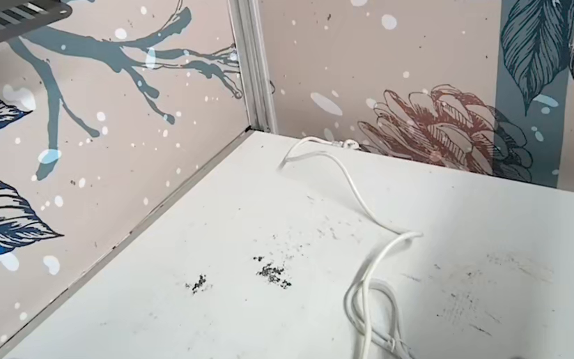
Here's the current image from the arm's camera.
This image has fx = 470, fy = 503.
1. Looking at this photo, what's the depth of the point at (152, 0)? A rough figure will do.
Roughly 67 centimetres from the viewpoint.
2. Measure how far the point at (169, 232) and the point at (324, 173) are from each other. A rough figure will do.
25 centimetres
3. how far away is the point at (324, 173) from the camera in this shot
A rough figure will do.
The camera is 75 centimetres from the point at (324, 173).
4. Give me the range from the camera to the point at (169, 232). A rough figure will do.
Looks like 68 centimetres.
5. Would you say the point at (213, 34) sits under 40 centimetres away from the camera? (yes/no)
No.
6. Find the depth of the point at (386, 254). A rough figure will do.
About 59 centimetres.
